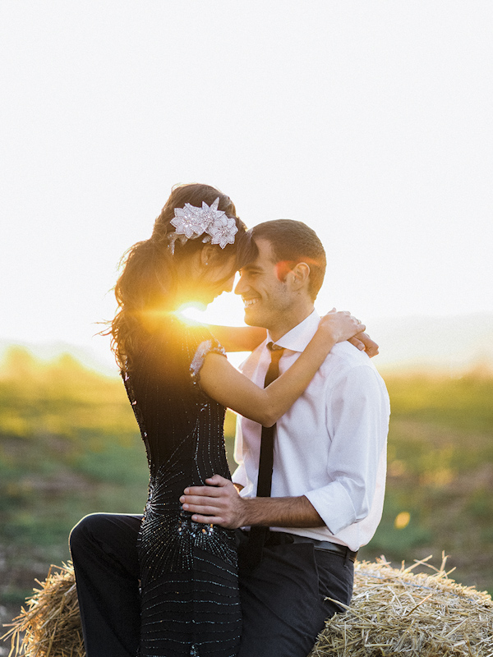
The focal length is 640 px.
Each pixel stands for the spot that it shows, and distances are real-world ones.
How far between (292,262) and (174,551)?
1716mm

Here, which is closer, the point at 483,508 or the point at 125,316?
the point at 125,316

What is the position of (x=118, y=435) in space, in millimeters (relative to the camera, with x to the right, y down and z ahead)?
(-2922, 2453, 14680)

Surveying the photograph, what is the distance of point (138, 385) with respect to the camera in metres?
3.03

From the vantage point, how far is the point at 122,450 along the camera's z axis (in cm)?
1344

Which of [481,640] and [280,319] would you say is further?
[280,319]

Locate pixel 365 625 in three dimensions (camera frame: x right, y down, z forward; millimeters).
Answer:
(564, 1412, 3051)

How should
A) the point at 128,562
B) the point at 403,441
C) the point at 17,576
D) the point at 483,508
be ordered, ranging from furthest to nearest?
1. the point at 403,441
2. the point at 483,508
3. the point at 17,576
4. the point at 128,562

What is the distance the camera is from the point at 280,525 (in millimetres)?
3119

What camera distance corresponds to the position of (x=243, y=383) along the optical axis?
297cm

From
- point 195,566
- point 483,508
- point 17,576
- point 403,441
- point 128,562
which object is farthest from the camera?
point 403,441

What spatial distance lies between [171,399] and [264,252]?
3.84 feet

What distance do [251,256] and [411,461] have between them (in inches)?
408

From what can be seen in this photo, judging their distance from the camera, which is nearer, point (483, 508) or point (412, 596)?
point (412, 596)

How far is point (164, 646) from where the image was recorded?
9.10ft

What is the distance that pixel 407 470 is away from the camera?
41.0 feet

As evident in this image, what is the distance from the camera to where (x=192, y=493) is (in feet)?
9.54

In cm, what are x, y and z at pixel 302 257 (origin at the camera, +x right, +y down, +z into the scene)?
(33, -41, 374)

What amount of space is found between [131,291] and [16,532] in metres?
6.88

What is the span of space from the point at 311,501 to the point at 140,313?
1217 millimetres

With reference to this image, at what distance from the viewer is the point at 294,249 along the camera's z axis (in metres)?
3.71

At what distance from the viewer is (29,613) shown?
378cm

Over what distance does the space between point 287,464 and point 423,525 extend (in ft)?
23.4
